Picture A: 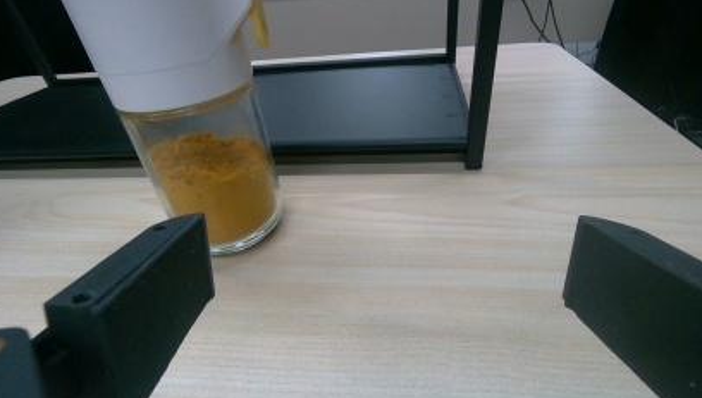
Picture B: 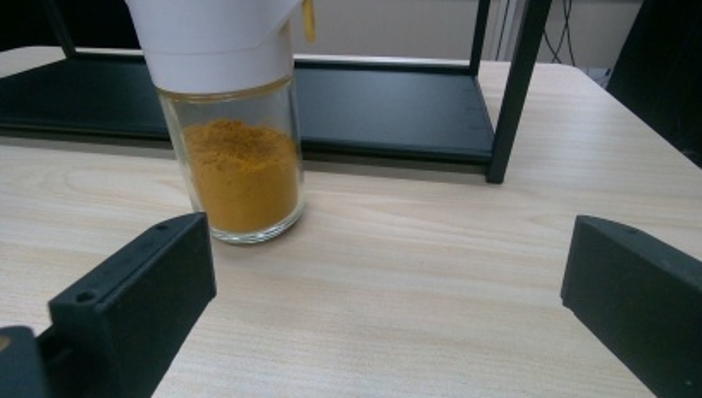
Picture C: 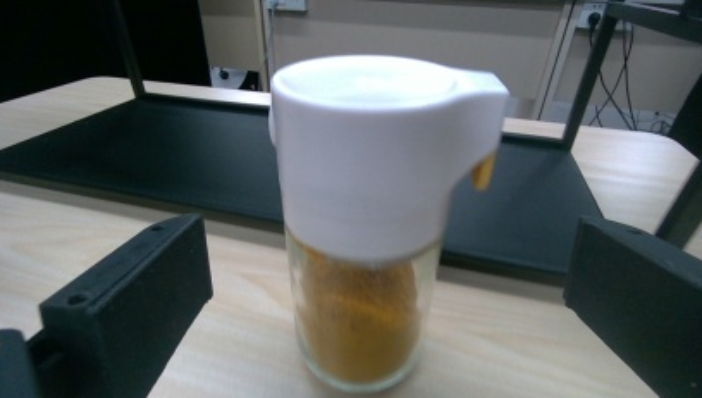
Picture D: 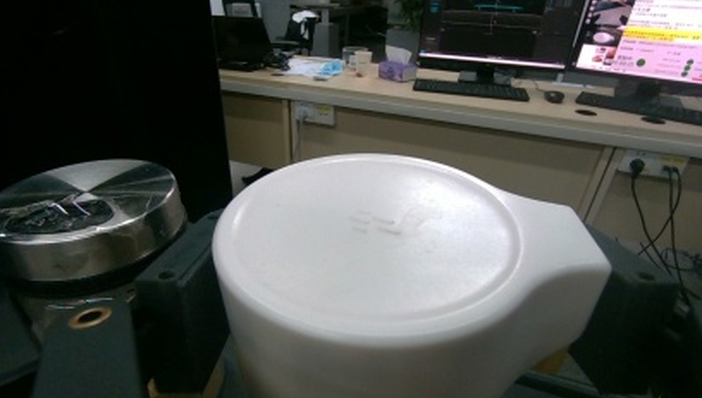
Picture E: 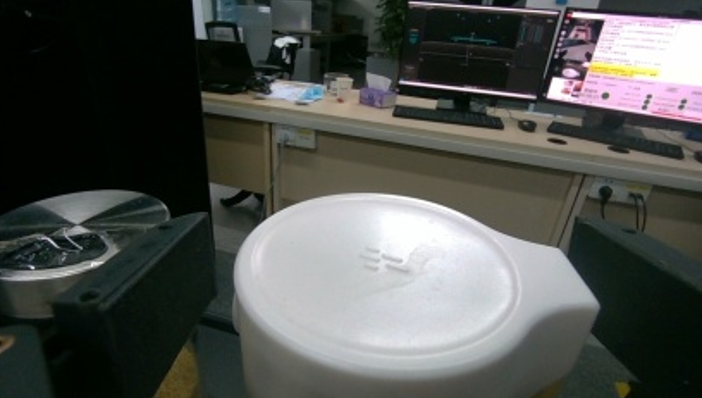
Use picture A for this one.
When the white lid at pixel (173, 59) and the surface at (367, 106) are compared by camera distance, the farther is the surface at (367, 106).
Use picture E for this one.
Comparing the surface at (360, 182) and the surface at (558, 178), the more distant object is the surface at (360, 182).
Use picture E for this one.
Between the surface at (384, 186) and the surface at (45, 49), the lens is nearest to the surface at (45, 49).
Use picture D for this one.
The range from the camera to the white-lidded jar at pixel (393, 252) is 0.067 m.
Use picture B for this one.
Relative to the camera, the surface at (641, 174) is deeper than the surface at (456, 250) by 0.059 m.
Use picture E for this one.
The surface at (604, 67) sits 1.458 m from the camera.
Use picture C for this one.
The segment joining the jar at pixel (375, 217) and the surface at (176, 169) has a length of 0.216 m.
